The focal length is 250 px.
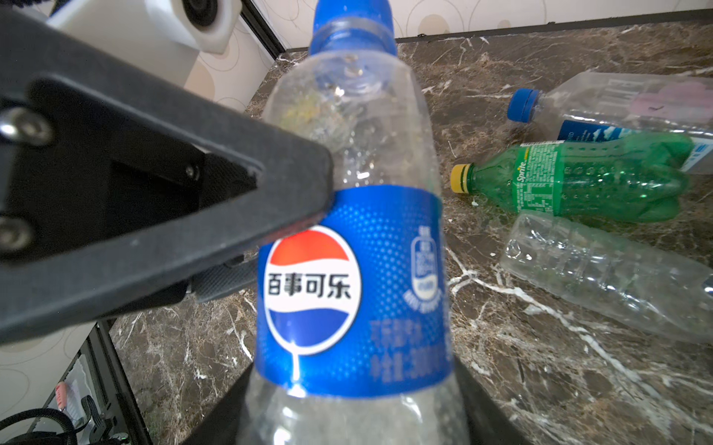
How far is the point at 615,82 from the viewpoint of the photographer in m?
0.211

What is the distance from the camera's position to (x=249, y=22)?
1.970 feet

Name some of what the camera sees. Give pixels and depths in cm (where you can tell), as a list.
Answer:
- clear blue-capped bottle (617,100)
- clear crumpled bottle (602,270)
- green Sprite bottle (598,181): 18.5 cm

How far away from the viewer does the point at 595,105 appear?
0.214 meters

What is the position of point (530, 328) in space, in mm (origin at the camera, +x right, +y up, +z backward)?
(153, -89, -219)

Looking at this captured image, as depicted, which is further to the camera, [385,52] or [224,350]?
[224,350]

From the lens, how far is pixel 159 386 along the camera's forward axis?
0.392 metres

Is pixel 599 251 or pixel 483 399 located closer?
pixel 483 399

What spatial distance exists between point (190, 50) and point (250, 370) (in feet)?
0.425

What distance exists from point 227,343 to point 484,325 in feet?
1.125

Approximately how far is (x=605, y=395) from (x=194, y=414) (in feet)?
1.500

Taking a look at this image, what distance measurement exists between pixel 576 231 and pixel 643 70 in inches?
8.22

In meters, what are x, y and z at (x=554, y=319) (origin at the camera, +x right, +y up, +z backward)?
(0.170, -0.079, -0.214)

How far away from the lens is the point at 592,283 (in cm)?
17.7

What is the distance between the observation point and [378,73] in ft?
0.241

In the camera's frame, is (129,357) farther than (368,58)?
Yes

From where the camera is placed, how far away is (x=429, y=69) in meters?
0.385

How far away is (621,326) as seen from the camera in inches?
7.66
